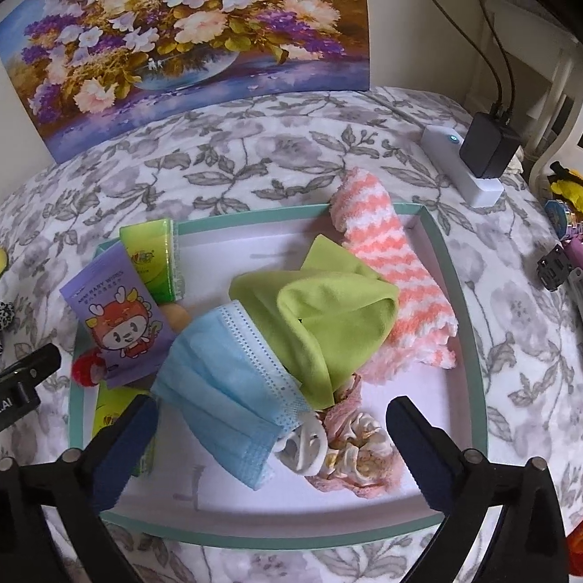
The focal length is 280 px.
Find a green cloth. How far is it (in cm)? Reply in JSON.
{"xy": [323, 316], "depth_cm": 13.5}
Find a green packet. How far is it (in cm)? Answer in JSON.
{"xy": [151, 243], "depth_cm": 18.6}
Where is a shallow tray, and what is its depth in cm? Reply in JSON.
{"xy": [188, 501], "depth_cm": 15.9}
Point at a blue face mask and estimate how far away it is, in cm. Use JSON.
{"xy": [238, 399], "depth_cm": 13.7}
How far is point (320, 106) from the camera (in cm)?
29.9
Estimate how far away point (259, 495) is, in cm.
15.7
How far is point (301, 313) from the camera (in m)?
0.133
